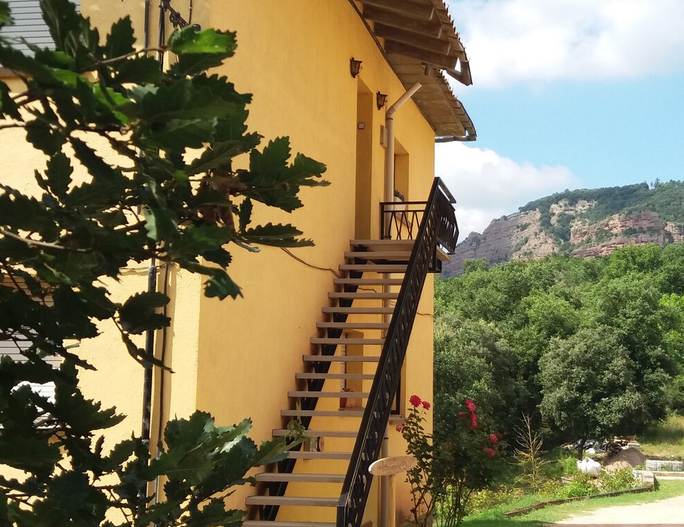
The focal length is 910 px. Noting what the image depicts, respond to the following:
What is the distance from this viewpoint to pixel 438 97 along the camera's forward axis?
46.5 ft

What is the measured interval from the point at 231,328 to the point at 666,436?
37.0 m

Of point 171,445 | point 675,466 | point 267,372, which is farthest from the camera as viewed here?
point 675,466

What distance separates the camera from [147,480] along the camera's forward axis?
6.86ft

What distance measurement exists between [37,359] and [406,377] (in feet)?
38.2

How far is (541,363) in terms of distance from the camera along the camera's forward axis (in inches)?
1670

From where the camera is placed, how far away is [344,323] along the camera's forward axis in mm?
9259

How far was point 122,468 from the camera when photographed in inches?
93.5

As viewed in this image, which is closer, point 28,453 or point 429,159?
point 28,453

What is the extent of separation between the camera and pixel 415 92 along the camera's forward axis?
1375cm

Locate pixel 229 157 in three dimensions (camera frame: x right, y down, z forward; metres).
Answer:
(-0.23, -0.21, 1.83)

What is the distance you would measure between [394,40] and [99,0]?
18.6 feet

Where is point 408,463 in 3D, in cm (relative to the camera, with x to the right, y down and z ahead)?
(52, 155, 702)

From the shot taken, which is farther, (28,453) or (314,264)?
(314,264)

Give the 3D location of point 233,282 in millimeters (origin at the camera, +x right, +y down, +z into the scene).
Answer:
(-208, 37, 1748)

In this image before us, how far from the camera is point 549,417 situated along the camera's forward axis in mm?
40181

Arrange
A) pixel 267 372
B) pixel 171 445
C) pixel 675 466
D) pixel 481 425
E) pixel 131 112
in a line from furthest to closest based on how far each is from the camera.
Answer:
1. pixel 675 466
2. pixel 481 425
3. pixel 267 372
4. pixel 171 445
5. pixel 131 112

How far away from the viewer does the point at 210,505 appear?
219 centimetres

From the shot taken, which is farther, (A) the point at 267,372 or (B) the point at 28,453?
(A) the point at 267,372

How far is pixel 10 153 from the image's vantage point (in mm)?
6735

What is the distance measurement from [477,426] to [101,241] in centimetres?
1036

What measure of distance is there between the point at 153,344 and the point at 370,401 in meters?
1.98

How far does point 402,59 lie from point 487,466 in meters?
5.53
